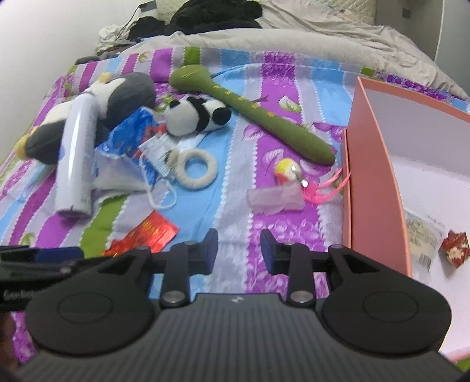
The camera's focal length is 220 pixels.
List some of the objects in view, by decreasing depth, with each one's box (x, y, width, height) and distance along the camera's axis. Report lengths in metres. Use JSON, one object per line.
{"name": "green plush stick", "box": [169, 65, 166, 100], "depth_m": 0.447}
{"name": "gray penguin plush toy", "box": [14, 72, 142, 93], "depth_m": 0.328}
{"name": "panda plush toy", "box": [164, 96, 67, 41], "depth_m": 0.322}
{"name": "beige ring toy", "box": [168, 148, 50, 42], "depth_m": 0.268}
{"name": "blue plastic bag", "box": [93, 107, 71, 84], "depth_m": 0.257}
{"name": "translucent pink plastic piece", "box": [303, 169, 48, 36], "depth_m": 0.249}
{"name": "translucent pink plastic piece", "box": [247, 181, 58, 34], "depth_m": 0.245}
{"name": "white cylindrical bottle", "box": [55, 93, 44, 124], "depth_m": 0.240}
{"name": "red candy wrapper", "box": [103, 211, 76, 45], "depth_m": 0.226}

